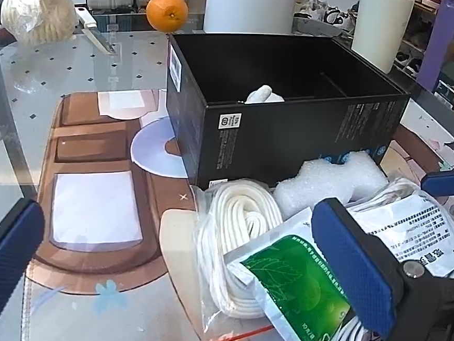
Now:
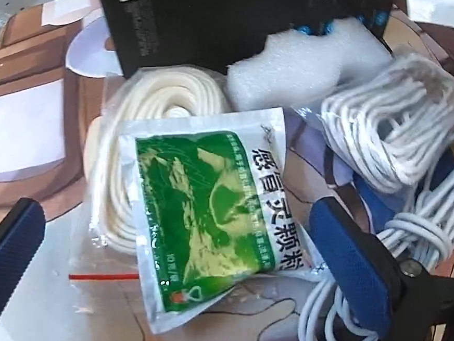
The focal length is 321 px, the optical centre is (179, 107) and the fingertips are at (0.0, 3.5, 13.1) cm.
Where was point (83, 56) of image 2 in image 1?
[146, 154]
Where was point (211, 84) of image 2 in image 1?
[270, 196]
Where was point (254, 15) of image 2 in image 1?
[298, 145]
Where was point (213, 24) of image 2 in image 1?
[272, 151]
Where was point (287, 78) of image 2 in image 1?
[317, 195]
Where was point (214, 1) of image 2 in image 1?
[278, 135]
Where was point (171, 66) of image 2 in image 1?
[238, 179]
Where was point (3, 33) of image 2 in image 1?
[59, 111]
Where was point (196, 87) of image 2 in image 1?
[261, 199]
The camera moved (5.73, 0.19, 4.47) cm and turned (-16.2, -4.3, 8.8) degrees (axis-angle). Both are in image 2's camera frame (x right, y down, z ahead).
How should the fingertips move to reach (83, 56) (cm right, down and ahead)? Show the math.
Match in image 1: (146, 154)
Lens distortion: small
Corrected for the turn = (146, 154) rotated by (16.2, 4.3, -8.8) degrees = (171, 66)
Disparity in x = 171 - 83 = 88 px
Pixels from centre = 171 - 179 = -8 px
Depth = (focal length * move right - pixels from centre * move ahead) / disparity = (321 * 5.73 - (-8) * 4.47) / 88 = (1839.33 - (-35.76)) / 88 = 1875.09 / 88 = 21.3 cm
Right of the camera ~ -6.7 cm
Down from the camera ~ -3.5 cm
Offset = (right, down, depth) - fingertips = (-6.7, -3.5, 21.3) - (0.0, 3.5, 13.1) = (-6.7, -7.0, 8.2) cm
Is that point where the fingertips would close? no
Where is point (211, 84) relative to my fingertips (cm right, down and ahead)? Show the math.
Match in image 1: (270, 196)
Lens distortion: small
Corrected for the turn = (270, 196) rotated by (16.2, 4.3, -8.8) degrees = (299, 88)
Disparity in x = 299 - 211 = 88 px
Pixels from centre = 299 - 179 = 120 px
Depth = (focal length * move right - pixels from centre * move ahead) / disparity = (321 * 5.73 - 120 * 4.47) / 88 = (1839.33 - 536.4) / 88 = 1302.93 / 88 = 14.8 cm
Right of the camera = (x - centre x) * depth / focal length = (211 - 179) * 14.8 / 321 = 1.5 cm
Down from the camera = (y - centre y) * depth / focal length = (84 - 107) * 14.8 / 321 = -1.1 cm
Offset = (right, down, depth) - fingertips = (1.5, -1.1, 14.8) - (0.0, 3.5, 13.1) = (1.5, -4.6, 1.7) cm
Is that point where the fingertips would close? no
